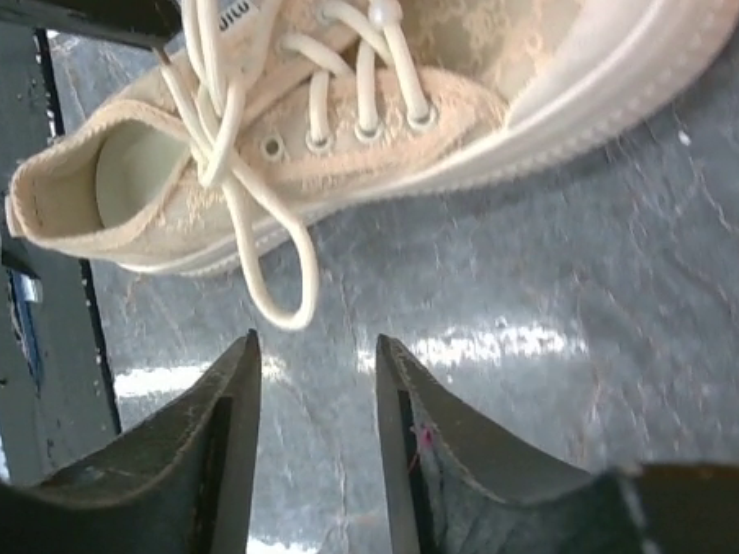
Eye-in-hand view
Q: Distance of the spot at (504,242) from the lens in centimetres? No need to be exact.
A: Somewhere near 23 centimeters.
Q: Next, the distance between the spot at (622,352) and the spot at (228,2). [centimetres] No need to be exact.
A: Around 21 centimeters.
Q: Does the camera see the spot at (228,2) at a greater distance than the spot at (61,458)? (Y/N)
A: N
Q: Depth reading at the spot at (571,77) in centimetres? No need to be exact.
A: About 17 centimeters.
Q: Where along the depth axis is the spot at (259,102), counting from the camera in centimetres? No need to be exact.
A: Approximately 19 centimeters.
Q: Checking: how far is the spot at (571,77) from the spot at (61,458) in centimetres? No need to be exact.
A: roughly 36 centimeters
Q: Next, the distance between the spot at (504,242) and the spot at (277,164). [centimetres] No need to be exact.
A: Just about 9 centimeters.
